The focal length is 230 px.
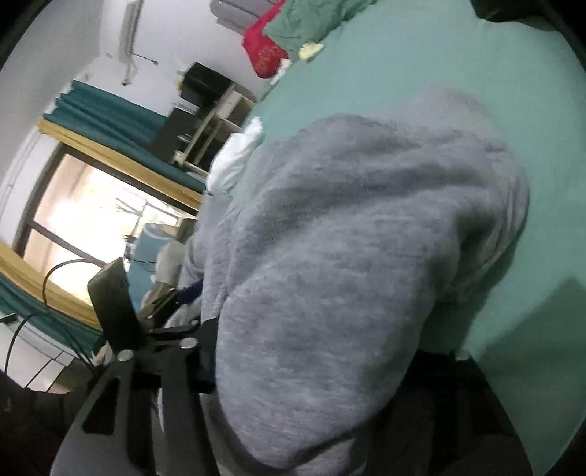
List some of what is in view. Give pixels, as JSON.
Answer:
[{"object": "sweatshirt", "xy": [348, 256]}]

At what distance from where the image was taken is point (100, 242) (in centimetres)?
245.0

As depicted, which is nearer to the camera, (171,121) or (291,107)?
(291,107)

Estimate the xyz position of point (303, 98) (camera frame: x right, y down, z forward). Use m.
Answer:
(0.026, -0.296, 0.387)

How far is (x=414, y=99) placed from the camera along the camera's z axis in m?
0.13

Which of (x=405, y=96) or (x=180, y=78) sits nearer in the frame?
(x=405, y=96)

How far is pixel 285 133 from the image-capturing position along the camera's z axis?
360mm

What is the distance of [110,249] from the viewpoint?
2.54 m

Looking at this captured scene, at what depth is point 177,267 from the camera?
54.5cm

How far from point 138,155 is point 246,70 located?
1145 mm

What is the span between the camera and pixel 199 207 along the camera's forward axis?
5.687ft

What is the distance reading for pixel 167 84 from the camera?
1.67m

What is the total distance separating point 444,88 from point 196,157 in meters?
1.83

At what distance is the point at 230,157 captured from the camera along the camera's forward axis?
50.4cm

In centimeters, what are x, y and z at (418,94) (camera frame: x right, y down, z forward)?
(10.0, -11.8, 12.6)

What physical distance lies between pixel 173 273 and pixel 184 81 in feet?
6.01

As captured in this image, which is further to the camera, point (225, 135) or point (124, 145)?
point (225, 135)

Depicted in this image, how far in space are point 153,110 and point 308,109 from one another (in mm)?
2248
